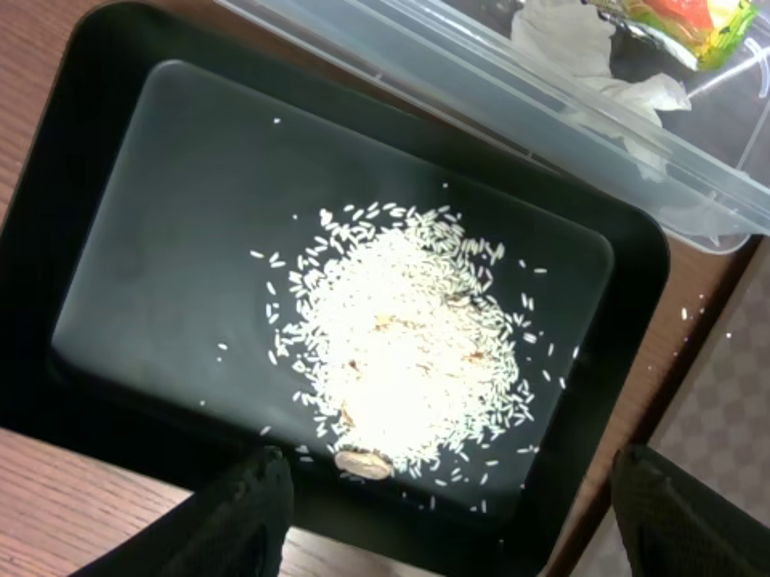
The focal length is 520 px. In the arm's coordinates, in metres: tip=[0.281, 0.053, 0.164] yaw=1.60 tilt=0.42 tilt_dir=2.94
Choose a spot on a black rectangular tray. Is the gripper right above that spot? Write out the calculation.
Black rectangular tray: at (29, 393)
Going straight down, the gripper lands at: (413, 341)
Error right in the image ≈ -0.178 m
Error up in the image ≈ -0.022 m
Image right, in the arm's axes = (cos(yaw), sin(yaw)) = (cos(1.60), sin(1.60)) = (-0.029, 1.000)
Image up, in the arm's axes = (-sin(yaw), cos(yaw)) = (-1.000, -0.029)
Move = error right × image right + error up × image up = -0.178 × (-0.029, 1.000) + (-0.022) × (-1.000, -0.029) = (0.027, -0.177) m
Target = tip + move = (0.281, 0.053) + (0.027, -0.177) = (0.308, -0.124) m
Length of the move = √(0.027² + (-0.177)²) = 0.179 m
Lined up (within 0.02 m)? 0.179 ≥ 0.02, so no
